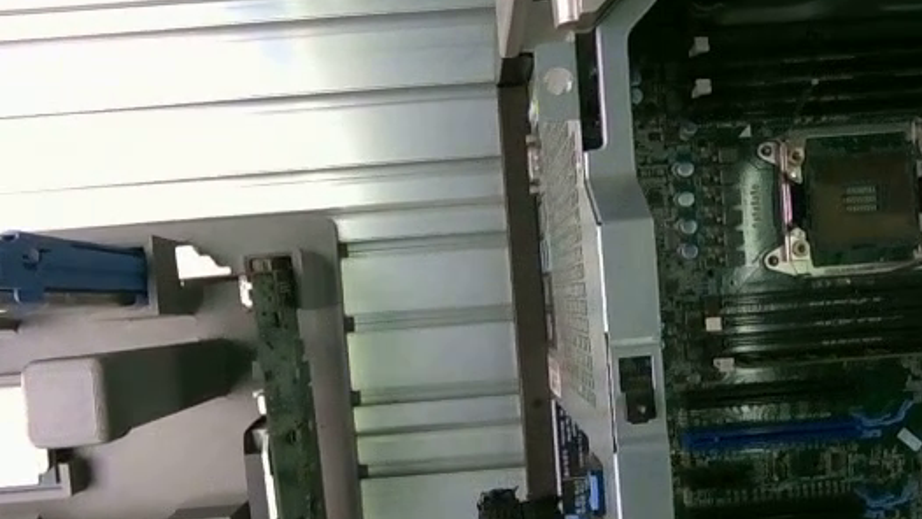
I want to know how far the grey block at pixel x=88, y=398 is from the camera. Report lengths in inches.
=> 8.7
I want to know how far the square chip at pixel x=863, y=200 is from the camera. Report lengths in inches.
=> 13.8
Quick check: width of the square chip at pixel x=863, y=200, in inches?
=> 2.3
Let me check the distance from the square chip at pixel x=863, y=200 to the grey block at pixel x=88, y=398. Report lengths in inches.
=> 14.1
